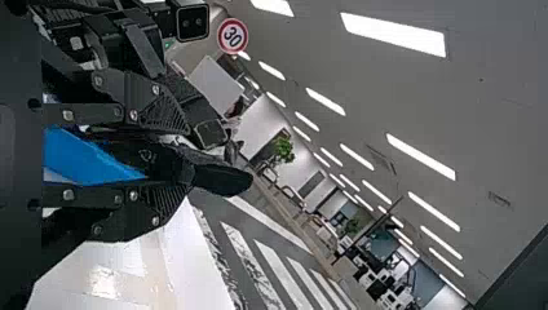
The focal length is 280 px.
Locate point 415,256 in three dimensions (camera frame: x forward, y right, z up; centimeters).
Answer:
(888.5, 436.7, -327.6)

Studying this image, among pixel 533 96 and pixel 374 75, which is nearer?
pixel 533 96

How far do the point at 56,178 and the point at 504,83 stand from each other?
293.7 cm

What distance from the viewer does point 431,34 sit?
2372mm

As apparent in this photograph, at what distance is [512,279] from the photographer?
48.97 inches

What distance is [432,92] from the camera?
3102 mm

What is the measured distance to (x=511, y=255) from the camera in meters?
4.687

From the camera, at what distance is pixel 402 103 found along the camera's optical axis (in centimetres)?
378.9

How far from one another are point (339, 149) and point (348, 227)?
2433 mm

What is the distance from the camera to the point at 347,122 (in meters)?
6.049

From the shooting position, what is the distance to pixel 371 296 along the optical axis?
8.315 m

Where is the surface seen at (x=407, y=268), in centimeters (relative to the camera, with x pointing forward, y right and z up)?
(876.5, 406.5, -359.9)

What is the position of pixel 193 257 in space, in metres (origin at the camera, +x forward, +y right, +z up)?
(0.576, -0.175, -0.214)

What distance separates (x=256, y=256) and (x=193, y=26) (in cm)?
343.6

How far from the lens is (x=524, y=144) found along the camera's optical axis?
8.574 feet

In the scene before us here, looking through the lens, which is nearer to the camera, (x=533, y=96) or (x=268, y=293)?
(x=533, y=96)

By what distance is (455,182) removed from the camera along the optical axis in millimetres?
4301

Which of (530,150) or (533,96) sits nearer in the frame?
(533,96)

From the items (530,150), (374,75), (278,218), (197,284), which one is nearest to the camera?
(197,284)

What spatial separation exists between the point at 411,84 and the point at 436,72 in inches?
18.69

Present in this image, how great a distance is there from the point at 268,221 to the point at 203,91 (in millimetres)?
4244

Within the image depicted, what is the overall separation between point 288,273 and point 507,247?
12.028 ft

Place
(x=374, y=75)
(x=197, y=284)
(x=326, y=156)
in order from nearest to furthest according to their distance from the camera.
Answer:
1. (x=197, y=284)
2. (x=374, y=75)
3. (x=326, y=156)
